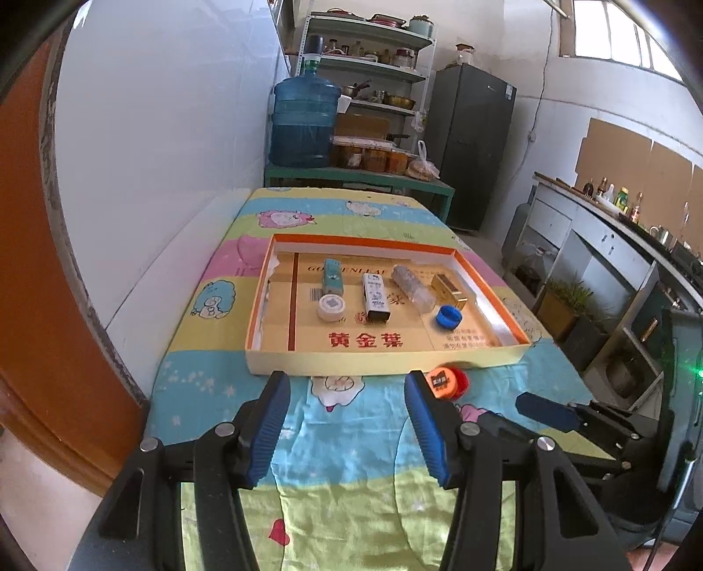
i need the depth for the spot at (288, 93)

Looks like 754 mm.

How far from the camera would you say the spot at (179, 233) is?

It's 258 mm away.

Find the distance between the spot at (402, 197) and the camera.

Roughly 792 mm.

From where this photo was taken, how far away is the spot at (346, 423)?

It's 199 mm away.

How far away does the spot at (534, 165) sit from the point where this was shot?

Estimated at 1571 mm.

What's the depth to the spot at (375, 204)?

679 mm.

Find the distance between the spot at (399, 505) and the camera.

151 mm or so.

